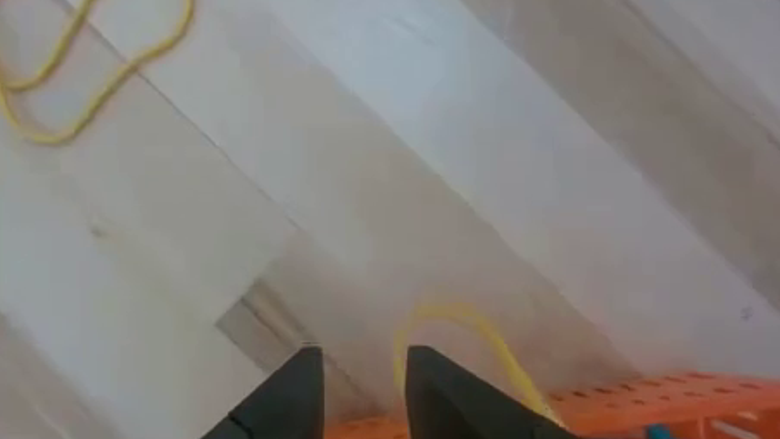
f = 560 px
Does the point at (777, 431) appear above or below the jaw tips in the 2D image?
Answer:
below
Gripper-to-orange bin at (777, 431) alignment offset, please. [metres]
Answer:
0.126 to the right, 0.046 down
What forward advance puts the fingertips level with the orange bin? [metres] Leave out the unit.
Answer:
0.041
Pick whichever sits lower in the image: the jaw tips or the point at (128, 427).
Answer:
the point at (128, 427)
